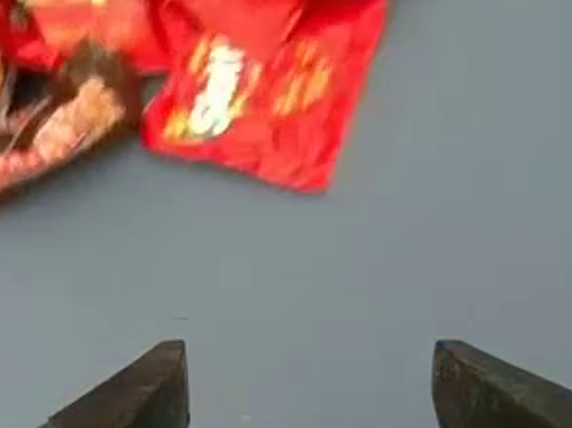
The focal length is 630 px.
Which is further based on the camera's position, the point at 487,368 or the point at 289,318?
the point at 289,318

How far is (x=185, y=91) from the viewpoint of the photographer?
0.233 m

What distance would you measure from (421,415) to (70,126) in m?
0.147

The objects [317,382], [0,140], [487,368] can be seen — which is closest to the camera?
[487,368]

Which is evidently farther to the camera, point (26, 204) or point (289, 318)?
point (26, 204)

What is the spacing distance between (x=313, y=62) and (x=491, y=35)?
64 mm

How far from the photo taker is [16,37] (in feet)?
0.764

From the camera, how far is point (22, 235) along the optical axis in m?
0.222

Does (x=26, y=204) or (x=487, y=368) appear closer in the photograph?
(x=487, y=368)

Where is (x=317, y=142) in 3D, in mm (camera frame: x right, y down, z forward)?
(10, -24, 219)

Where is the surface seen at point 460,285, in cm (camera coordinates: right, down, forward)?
(5.3, 2.2, 19.3)

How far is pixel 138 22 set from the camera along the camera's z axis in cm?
24.6

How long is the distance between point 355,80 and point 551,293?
0.098 m

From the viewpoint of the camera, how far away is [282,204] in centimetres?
21.4

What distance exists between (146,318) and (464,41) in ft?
0.487

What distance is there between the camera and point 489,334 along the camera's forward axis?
0.606 feet

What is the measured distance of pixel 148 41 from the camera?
244 mm

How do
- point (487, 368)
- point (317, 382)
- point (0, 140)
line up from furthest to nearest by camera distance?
point (0, 140) → point (317, 382) → point (487, 368)

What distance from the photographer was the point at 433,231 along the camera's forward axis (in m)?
0.202

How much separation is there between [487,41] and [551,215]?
0.233 feet

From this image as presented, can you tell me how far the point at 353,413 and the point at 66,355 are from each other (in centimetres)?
9.4

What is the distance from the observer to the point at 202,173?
22.4cm

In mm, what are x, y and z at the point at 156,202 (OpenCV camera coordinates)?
(-46, -4, 221)
